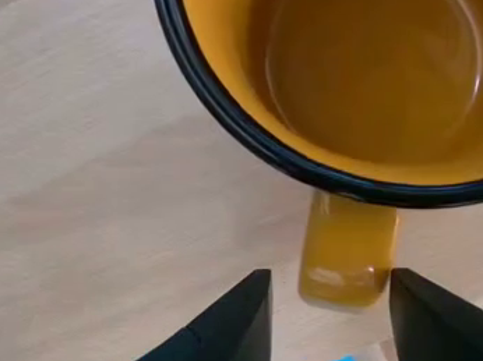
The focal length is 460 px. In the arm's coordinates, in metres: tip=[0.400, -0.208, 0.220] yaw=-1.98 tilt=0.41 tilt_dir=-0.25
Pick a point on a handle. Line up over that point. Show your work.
Handle: at (351, 227)
Where the gripper would land: (336, 285)
Offset right in the image ≈ 0.003 m
Offset up in the image ≈ 0.015 m
Image right, in the arm's axes = (cos(yaw), sin(yaw)) = (cos(-1.98), sin(-1.98)) = (-0.398, -0.917)
Image up, in the arm's axes = (-sin(yaw), cos(yaw)) = (0.917, -0.398)
Move = offset right × image right + offset up × image up = 0.003 × (-0.398, -0.917) + 0.015 × (0.917, -0.398) = (0.013, -0.009) m
Target = tip + move = (0.400, -0.208) + (0.013, -0.009) = (0.413, -0.217) m
Length of the move = √(0.013² + (-0.009)²) = 0.016 m
Lined up to begin with (within 0.02 m)? 0.016 < 0.02, so yes
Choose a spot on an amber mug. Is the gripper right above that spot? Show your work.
Amber mug: at (422, 78)
Where the gripper would land: (336, 285)
Offset right in the image ≈ 0.030 m
Offset up in the image ≈ 0.065 m
Image right, in the arm's axes = (cos(yaw), sin(yaw)) = (cos(-1.98), sin(-1.98)) = (-0.398, -0.917)
Image up, in the arm's axes = (-sin(yaw), cos(yaw)) = (0.917, -0.398)
Move = offset right × image right + offset up × image up = 0.030 × (-0.398, -0.917) + 0.065 × (0.917, -0.398) = (0.048, -0.053) m
Target = tip + move = (0.400, -0.208) + (0.048, -0.053) = (0.448, -0.261) m
Length of the move = √(0.048² + (-0.053)²) = 0.072 m
Lined up (within 0.02 m)? 0.072 ≥ 0.02, so no
